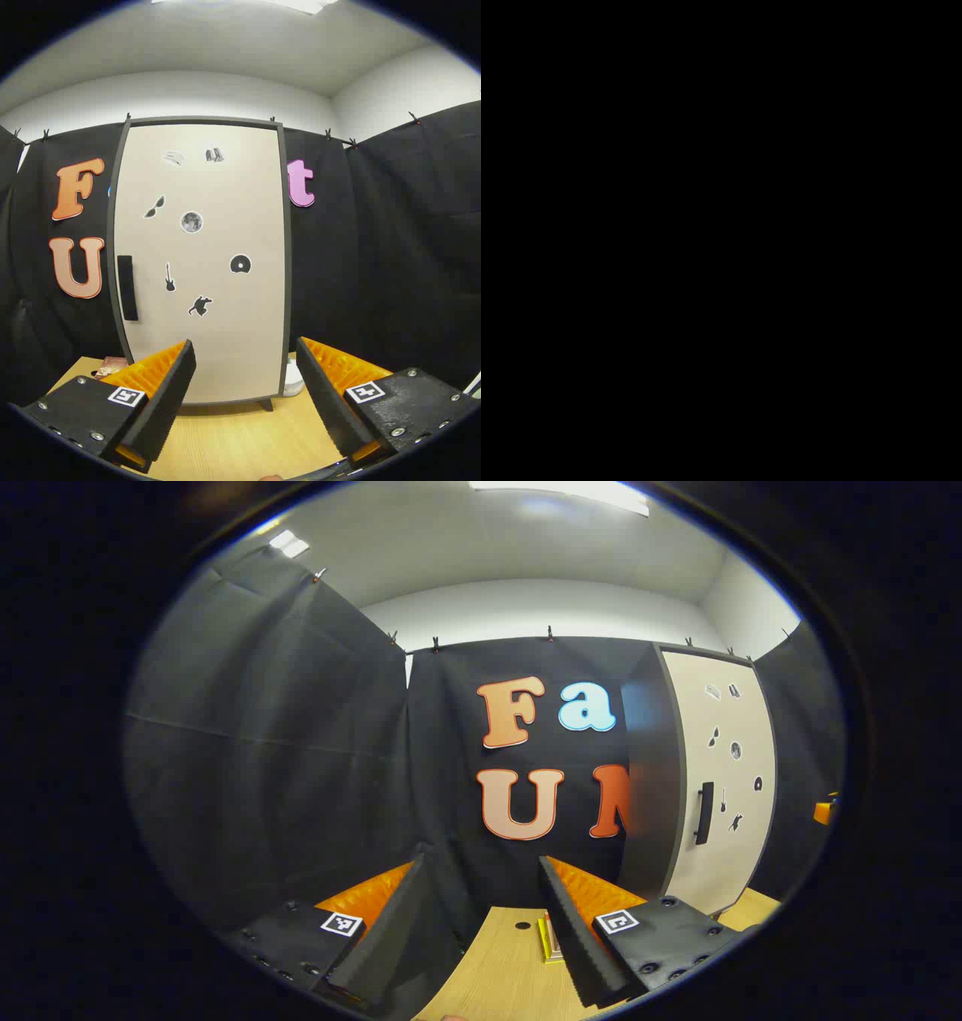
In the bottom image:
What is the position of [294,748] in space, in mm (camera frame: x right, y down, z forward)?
(-439, -17, 451)

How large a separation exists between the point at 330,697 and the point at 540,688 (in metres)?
0.789

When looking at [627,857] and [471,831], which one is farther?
[471,831]

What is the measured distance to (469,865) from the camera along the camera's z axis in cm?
93.2

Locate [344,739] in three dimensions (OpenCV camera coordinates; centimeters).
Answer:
(-39.4, -4.6, 62.8)

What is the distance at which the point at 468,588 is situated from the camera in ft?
4.184

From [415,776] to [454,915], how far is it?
769 mm

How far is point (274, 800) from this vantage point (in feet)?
1.233

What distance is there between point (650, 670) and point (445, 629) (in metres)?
1.174

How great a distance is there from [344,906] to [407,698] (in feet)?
3.395

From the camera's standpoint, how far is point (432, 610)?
1288mm

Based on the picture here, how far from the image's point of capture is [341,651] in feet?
2.012

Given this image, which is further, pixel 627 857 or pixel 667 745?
pixel 627 857

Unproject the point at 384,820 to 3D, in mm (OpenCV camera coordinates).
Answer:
(-324, 261, 754)

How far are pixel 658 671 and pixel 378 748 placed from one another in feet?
2.882

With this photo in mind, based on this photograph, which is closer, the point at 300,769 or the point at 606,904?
the point at 606,904

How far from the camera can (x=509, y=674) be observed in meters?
1.003

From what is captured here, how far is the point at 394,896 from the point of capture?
0.094 m

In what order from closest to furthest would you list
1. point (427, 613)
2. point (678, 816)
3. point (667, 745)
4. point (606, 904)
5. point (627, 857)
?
point (606, 904), point (678, 816), point (667, 745), point (627, 857), point (427, 613)

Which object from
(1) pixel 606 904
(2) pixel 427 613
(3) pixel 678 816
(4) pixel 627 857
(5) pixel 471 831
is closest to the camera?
(1) pixel 606 904

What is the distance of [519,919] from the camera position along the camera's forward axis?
2.302 ft

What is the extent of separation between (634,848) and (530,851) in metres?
0.406

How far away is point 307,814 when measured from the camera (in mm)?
459
